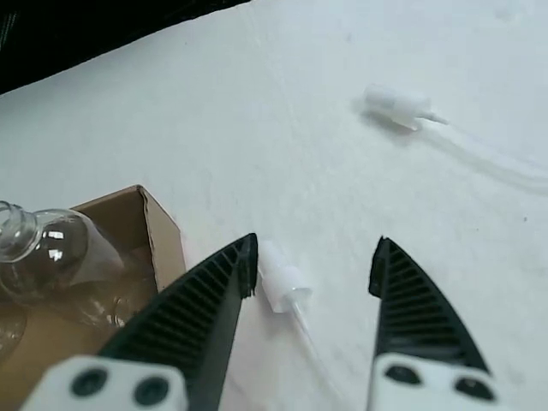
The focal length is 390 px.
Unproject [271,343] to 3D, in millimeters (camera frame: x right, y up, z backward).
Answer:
(-5, -77, -216)

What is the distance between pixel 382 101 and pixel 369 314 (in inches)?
6.76

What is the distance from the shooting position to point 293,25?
40.2 centimetres

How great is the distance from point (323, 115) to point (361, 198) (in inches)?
3.55

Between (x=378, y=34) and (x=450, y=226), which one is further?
(x=378, y=34)

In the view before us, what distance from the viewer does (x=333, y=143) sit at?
29.5 centimetres

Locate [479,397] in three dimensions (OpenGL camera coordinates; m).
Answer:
(0.036, -0.034, -0.069)

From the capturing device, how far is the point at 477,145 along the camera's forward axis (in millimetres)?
268

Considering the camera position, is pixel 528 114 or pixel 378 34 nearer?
pixel 528 114

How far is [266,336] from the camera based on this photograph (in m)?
0.22

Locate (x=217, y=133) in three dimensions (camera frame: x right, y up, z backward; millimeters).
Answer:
(-53, 61, -327)

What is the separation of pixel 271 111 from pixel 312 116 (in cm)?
3.6

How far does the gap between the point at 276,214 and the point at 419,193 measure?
9.6 centimetres

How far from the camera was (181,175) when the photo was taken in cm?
30.6

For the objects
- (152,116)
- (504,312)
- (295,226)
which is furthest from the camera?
(152,116)

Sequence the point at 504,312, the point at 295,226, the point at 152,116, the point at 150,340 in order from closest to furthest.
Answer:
the point at 150,340 < the point at 504,312 < the point at 295,226 < the point at 152,116

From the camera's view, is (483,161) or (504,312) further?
(483,161)

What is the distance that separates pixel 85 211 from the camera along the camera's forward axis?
0.22 metres

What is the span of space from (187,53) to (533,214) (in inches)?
13.70

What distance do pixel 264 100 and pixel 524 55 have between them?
215 mm

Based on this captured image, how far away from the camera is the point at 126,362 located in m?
0.08

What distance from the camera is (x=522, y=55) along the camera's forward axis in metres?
0.31

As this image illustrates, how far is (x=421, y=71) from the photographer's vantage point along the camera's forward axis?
1.061 feet
